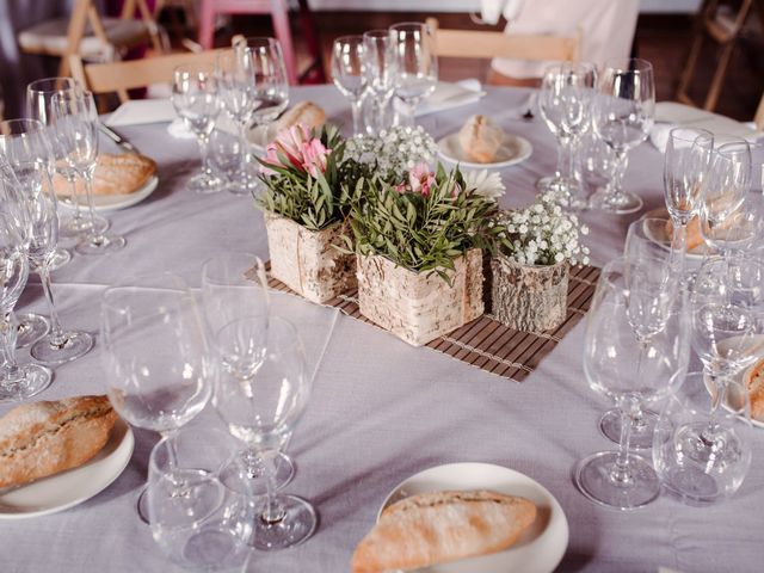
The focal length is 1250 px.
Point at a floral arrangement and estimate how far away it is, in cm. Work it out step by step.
Position in the image: (423, 219)
Edge pixels: (350, 215), (503, 226)
Size in pixels = sqrt((503 - 350)**2 + (226 - 215)**2) = 153 px
Real size ~ 16.0 cm
Depth = focal length * real size / size in pixels = 1250 * 16.0 / 153 = 130.7 cm
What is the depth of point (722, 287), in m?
1.276
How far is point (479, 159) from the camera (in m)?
1.757
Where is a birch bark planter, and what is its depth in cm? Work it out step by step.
Position in the image: (419, 297)
Edge pixels: (358, 296), (481, 297)
Size in pixels = sqrt((481 - 358)**2 + (297 - 296)**2) = 123 px
Real size ~ 13.1 cm
Depth = focal length * real size / size in pixels = 1250 * 13.1 / 123 = 133.1 cm
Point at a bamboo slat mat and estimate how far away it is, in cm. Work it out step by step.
Position in the image: (491, 332)
Edge pixels: (269, 284), (567, 332)
Size in pixels = sqrt((567 - 269)**2 + (332 - 284)**2) = 302 px
Real size ~ 32.3 cm
Depth = focal length * real size / size in pixels = 1250 * 32.3 / 302 = 133.7 cm
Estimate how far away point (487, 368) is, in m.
1.293
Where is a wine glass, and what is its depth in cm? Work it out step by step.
Position in the image: (628, 386)
Edge pixels: (621, 259), (621, 507)
Size in pixels = 507 - 259 = 248 px
Real size ~ 22.2 cm
Depth = focal length * real size / size in pixels = 1250 * 22.2 / 248 = 111.9 cm
